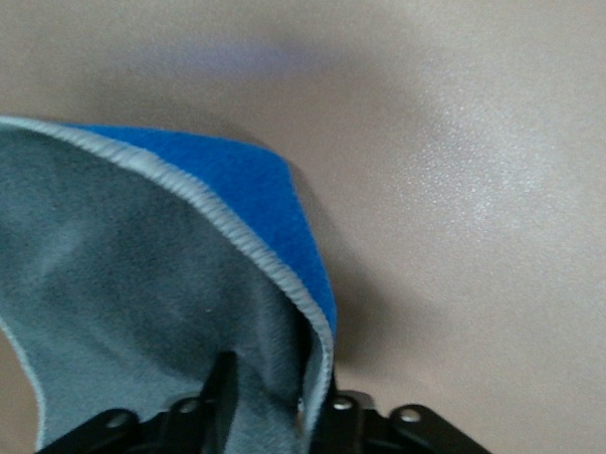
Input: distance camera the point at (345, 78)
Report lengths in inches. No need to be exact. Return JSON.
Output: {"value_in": 5}
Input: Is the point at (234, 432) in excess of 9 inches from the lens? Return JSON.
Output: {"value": false}
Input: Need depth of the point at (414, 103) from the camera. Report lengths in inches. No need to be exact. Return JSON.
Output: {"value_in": 5}
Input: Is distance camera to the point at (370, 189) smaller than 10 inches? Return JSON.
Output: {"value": true}
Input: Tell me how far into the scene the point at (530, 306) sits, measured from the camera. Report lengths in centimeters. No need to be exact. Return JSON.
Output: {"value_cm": 14}
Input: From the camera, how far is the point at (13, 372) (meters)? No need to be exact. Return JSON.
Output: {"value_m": 0.17}
